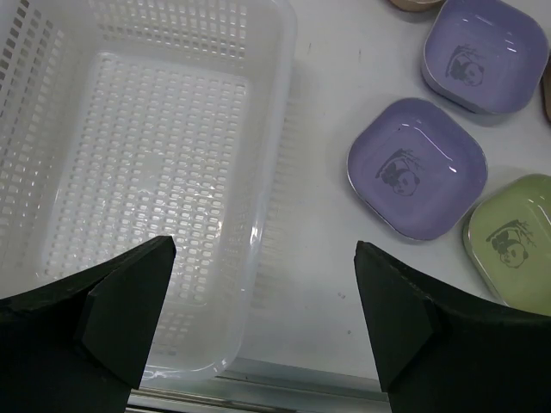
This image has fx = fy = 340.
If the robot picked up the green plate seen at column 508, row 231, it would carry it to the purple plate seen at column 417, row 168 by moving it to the left in the frame.
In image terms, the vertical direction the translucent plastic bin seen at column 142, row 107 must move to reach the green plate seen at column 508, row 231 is down.
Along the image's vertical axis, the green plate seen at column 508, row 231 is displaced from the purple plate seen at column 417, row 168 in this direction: down.
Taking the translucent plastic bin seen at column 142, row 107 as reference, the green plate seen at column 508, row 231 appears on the right side in the photo.
